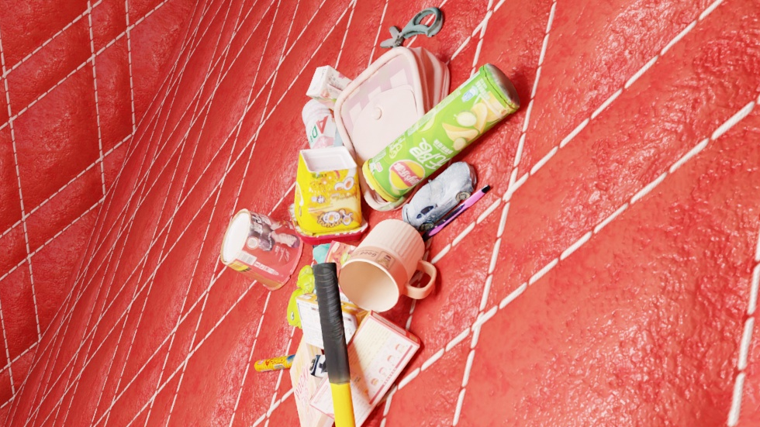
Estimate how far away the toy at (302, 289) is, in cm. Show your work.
Opposite edges: (312, 266), (290, 326)
Real size across the line of sight: about 10.6 cm
Size in the image = sqrt((312 - 290)^2 + (326 - 266)^2) = 64 px
Focal length: about 710 px
Distance = focal length * real size / size in the image = 710 * 10.6 / 64 = 117.6 cm
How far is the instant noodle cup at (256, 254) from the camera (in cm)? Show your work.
Opposite edges: (226, 230), (296, 267)
Real size across the line of sight: about 14.6 cm
Size in the image = sqrt((296 - 226)^2 + (267 - 230)^2) = 79 px
Distance = focal length * real size / size in the image = 710 * 14.6 / 79 = 131.2 cm
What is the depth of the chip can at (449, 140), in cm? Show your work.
Opposite edges: (373, 191), (509, 79)
Real size across the line of sight: about 23.3 cm
Size in the image = sqrt((509 - 373)^2 + (191 - 79)^2) = 176 px
Distance = focal length * real size / size in the image = 710 * 23.3 / 176 = 94.0 cm
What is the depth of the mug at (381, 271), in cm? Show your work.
Opposite edges: (338, 273), (437, 273)
Real size across the line of sight: about 12.9 cm
Size in the image = 437 - 338 = 99 px
Distance = focal length * real size / size in the image = 710 * 12.9 / 99 = 92.5 cm
